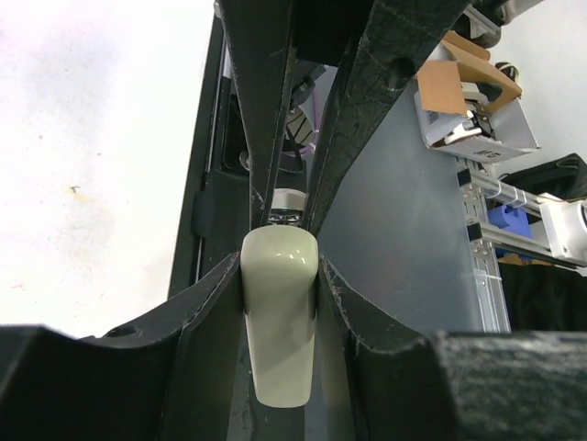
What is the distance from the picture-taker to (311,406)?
416mm

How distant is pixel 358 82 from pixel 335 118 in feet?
0.044

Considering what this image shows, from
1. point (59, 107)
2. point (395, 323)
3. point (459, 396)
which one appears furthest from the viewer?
point (59, 107)

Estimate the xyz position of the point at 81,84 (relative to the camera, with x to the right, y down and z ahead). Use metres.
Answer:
(-0.230, -0.152, 0.390)

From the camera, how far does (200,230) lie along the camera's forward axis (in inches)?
16.28

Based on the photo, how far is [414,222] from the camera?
61.4 cm

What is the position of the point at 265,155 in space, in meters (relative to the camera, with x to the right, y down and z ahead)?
(-0.009, -0.023, 0.120)

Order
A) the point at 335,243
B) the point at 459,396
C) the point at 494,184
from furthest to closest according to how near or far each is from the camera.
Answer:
the point at 494,184 > the point at 335,243 > the point at 459,396

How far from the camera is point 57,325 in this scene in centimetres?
31.3

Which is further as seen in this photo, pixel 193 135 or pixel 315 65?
pixel 193 135

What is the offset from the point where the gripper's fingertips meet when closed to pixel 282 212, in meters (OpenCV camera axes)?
(0.001, -0.022, 0.009)

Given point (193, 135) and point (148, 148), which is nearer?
point (148, 148)

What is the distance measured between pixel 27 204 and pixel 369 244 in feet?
1.387

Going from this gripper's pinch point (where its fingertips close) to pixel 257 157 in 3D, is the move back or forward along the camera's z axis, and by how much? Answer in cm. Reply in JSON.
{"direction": "back", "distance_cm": 2.8}

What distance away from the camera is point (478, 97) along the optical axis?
2.371 ft

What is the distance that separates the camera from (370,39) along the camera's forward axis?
0.091 meters

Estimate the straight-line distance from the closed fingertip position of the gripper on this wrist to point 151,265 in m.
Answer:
0.263

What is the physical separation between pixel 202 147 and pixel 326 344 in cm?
38.2

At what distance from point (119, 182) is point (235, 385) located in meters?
0.246

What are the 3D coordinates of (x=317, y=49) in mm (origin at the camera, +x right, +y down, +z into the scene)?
(8, -53, 108)

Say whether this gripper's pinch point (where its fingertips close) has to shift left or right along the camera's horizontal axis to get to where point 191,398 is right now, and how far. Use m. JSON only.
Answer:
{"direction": "left", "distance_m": 0.017}

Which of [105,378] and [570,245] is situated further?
[570,245]

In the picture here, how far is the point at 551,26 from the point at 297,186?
2.269 metres

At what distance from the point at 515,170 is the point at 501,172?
69 mm

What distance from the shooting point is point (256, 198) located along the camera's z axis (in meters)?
0.133

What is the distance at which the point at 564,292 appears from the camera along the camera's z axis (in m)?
0.835

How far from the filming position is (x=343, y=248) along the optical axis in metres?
0.515
